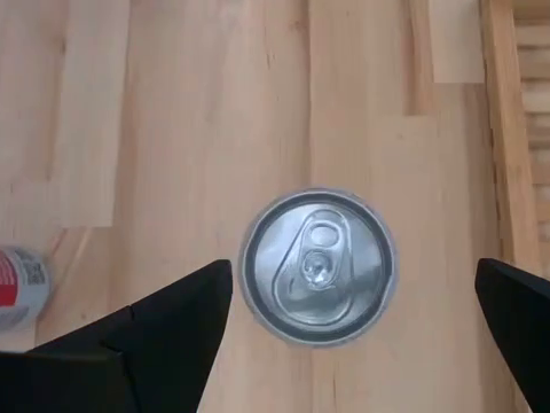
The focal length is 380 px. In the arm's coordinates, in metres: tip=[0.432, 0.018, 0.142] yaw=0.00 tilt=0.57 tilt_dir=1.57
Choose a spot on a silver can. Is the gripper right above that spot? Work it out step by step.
Silver can: at (317, 256)
Spot straight below the gripper: (352, 275)
Error right in the picture: about -0.012 m
Error up in the picture: about 0.007 m
Picture right, in the arm's axes = (cos(yaw), sin(yaw)) = (cos(0.00), sin(0.00)) = (1.000, 0.000)
Picture up, in the arm's axes = (-sin(yaw), cos(yaw)) = (0.000, 1.000)
Move = error right * picture right + error up * picture up = -0.012 * (1.000, 0.000) + 0.007 * (0.000, 1.000) = (-0.012, 0.007) m
Goal = tip + move = (0.432, 0.018) + (-0.012, 0.007) = (0.420, 0.025) m
Length of the move = sqrt((-0.012)^2 + 0.007^2) = 0.014 m
Lined up (within 0.02 m)? 0.014 < 0.02, so yes
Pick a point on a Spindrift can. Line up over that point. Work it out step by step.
Spindrift can: at (4, 275)
Spot straight below the gripper: (352, 275)
Error right in the picture: about -0.194 m
Error up in the picture: about 0.001 m
Picture right, in the arm's axes = (cos(yaw), sin(yaw)) = (cos(0.00), sin(0.00)) = (1.000, 0.000)
Picture up, in the arm's axes = (-sin(yaw), cos(yaw)) = (0.000, 1.000)
Move = error right * picture right + error up * picture up = -0.194 * (1.000, 0.000) + 0.001 * (0.000, 1.000) = (-0.194, 0.001) m
Goal = tip + move = (0.432, 0.018) + (-0.194, 0.001) = (0.238, 0.019) m
Length of the move = sqrt((-0.194)^2 + 0.001^2) = 0.194 m
Lined up to begin with (within 0.02 m)? 0.194 >= 0.02, so no
